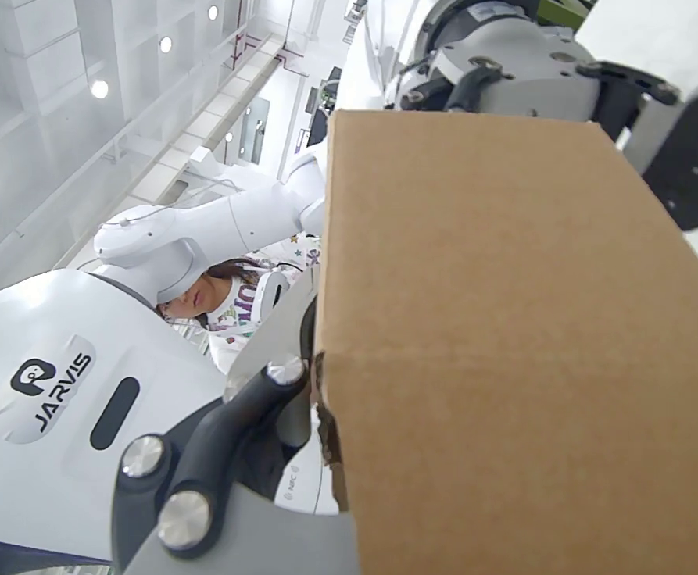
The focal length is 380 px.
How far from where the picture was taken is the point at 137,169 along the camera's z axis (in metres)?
5.217

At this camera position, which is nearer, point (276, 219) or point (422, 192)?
point (422, 192)

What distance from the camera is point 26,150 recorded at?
12.721ft

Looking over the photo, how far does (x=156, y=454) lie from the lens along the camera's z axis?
0.069m

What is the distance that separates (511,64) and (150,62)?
6.167m

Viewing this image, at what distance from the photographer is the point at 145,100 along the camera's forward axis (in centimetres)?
498.0

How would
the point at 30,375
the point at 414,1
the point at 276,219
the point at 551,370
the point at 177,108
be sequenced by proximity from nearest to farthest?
the point at 551,370, the point at 414,1, the point at 30,375, the point at 276,219, the point at 177,108

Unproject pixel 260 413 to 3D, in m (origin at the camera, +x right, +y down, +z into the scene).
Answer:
(-0.018, 0.025, 0.076)

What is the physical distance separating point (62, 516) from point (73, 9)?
5.535 meters

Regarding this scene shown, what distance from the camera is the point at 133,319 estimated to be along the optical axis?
405 millimetres

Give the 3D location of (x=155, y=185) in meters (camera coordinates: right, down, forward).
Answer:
(-2.814, -1.503, 5.237)

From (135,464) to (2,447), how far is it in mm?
344

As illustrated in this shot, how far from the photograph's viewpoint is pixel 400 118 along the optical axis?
0.337 feet

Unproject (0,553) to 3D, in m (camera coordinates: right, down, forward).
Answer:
(-0.296, 0.229, 0.300)

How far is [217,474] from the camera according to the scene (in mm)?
65

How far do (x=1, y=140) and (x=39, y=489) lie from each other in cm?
506.6

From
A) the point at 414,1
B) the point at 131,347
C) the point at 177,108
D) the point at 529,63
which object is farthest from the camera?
the point at 177,108

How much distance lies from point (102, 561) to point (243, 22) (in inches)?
296.42

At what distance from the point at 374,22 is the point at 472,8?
104 millimetres

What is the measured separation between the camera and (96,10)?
12.568 feet

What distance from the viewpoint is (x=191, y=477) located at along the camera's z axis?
6.4 centimetres

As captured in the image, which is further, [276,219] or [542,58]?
[276,219]

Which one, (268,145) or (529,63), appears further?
(268,145)
